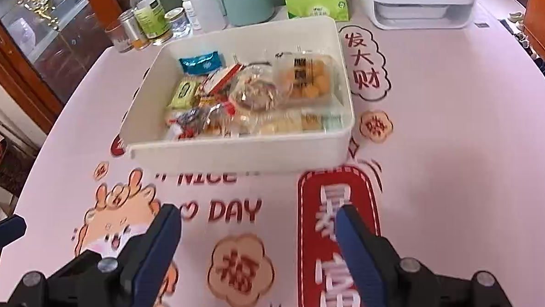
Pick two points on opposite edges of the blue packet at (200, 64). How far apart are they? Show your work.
Actual size: about 7.4 cm
Edge pixels: (182, 68), (221, 60)
Apparent size = sqrt((221 - 182)^2 + (68 - 60)^2) = 40 px
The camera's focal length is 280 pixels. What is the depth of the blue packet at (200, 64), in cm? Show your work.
Distance = focal length * actual size / apparent size = 280 * 7.4 / 40 = 51.8 cm
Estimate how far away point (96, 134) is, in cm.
52.2
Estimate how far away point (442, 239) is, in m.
0.255
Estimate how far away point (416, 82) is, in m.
0.404
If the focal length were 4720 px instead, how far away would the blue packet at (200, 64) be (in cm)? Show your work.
Distance = focal length * actual size / apparent size = 4720 * 7.4 / 40 = 873.2 cm
